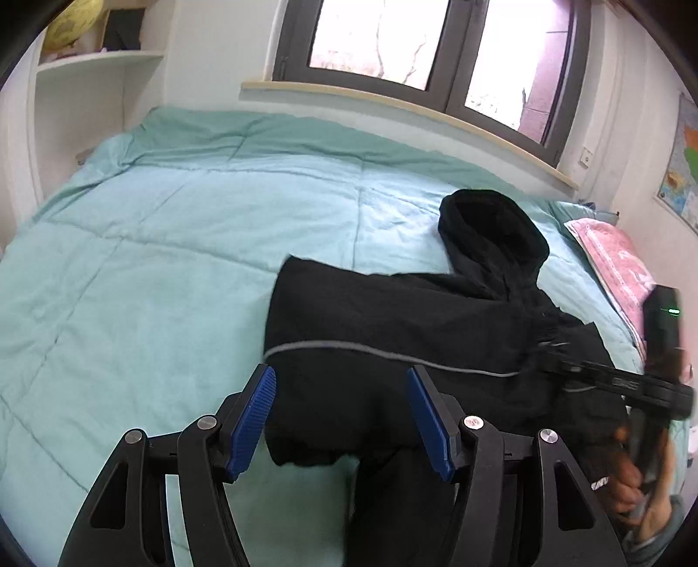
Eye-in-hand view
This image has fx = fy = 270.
Q: the depth at the quilt @ 175,262, in millimetres?
A: 339
Q: Could you estimate how far the point at 455,148 is from the camera, in millimetres?
A: 733
Q: What depth would a depth sensor at the camera report for the point at 380,178, in millimetres?
A: 659
Q: I'd like the distance from the camera to the point at 124,337. Answer in millimetres.
A: 238
